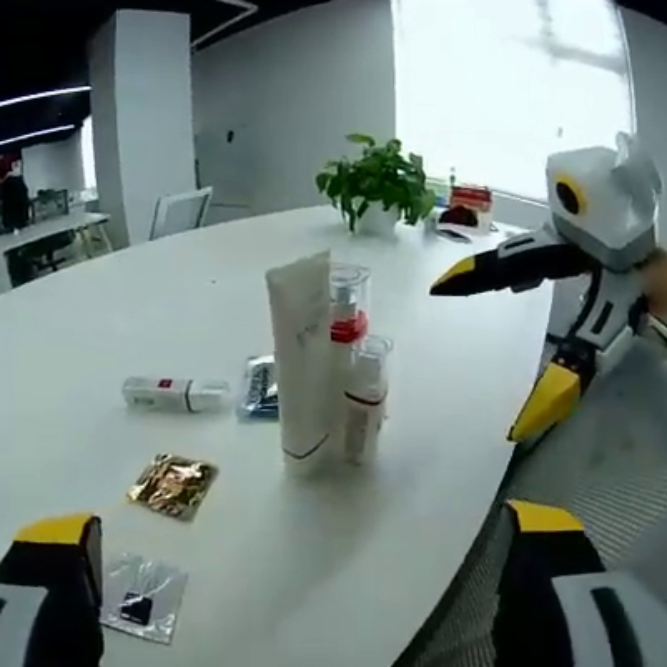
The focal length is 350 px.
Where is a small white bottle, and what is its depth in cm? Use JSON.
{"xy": [368, 380], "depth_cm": 24.8}
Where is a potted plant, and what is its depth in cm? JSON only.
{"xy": [380, 188], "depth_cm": 94.6}
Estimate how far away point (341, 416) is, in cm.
27.3
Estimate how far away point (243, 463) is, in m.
0.310
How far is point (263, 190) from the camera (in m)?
3.044
